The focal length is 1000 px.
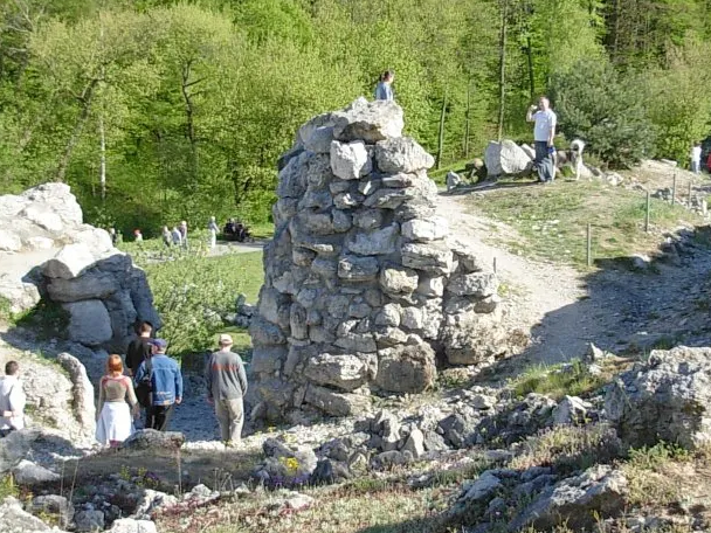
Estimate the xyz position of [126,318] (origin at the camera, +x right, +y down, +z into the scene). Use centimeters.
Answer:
(-486, 110, 2127)

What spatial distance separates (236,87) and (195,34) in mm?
3447

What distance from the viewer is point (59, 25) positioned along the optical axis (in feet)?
141

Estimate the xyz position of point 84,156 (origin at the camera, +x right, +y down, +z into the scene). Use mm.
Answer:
(-11643, -4753, 42888)

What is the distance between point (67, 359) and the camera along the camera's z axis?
17.9m

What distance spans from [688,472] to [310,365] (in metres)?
9.98

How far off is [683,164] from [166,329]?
72.7 ft

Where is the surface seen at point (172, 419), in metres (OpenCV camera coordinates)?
(-3.63, 3.03, 19.95)

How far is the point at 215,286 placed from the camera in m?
24.3

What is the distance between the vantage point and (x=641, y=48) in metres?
52.6

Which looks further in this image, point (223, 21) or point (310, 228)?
point (223, 21)

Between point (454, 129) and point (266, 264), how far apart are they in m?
33.4

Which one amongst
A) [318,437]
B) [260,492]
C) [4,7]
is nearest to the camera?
[260,492]

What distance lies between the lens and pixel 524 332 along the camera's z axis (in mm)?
17742

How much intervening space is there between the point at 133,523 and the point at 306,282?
9951 millimetres

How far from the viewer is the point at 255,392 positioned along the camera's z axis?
18417 millimetres

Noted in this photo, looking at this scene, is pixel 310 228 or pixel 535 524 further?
pixel 310 228

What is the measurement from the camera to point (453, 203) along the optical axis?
2553 centimetres

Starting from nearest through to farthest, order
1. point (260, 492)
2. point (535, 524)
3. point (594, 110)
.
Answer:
point (535, 524) → point (260, 492) → point (594, 110)

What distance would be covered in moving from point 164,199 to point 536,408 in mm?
31622

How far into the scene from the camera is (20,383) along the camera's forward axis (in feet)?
49.6

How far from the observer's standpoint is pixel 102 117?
4180 centimetres

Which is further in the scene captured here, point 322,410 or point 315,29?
point 315,29
